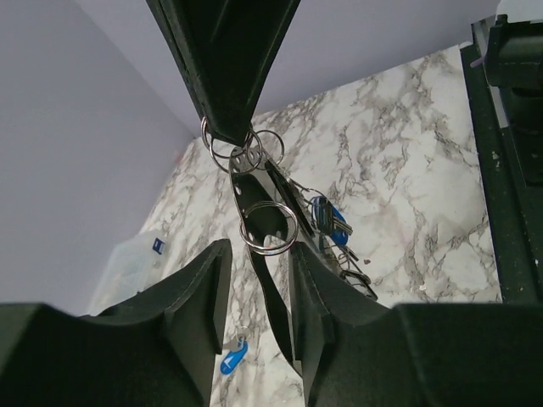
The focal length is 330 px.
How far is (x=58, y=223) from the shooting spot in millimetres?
658

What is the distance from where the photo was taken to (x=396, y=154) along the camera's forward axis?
0.518 metres

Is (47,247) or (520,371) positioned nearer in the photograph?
(520,371)

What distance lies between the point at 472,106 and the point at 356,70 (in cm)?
30.1

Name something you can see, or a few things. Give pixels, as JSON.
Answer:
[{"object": "large thin silver-grey metal keyring", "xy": [269, 253]}, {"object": "small blue-headed key", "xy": [327, 216]}]

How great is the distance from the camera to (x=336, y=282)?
95mm

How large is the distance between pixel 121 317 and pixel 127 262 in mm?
658

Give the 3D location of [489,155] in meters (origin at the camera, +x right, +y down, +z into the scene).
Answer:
(0.282, -0.068, 0.432)

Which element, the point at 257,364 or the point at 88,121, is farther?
the point at 88,121

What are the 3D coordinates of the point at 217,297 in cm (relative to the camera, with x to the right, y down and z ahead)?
(-2.1, 3.3, 12.2)

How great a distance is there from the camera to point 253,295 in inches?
19.26

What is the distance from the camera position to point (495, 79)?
0.363 metres

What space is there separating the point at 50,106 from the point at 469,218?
2.550ft

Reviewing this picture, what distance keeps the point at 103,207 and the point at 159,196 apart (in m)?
0.150

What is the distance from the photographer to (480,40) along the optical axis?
0.583 m

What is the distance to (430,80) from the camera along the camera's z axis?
586 mm

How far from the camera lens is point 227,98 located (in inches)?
5.16

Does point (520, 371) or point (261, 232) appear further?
point (261, 232)
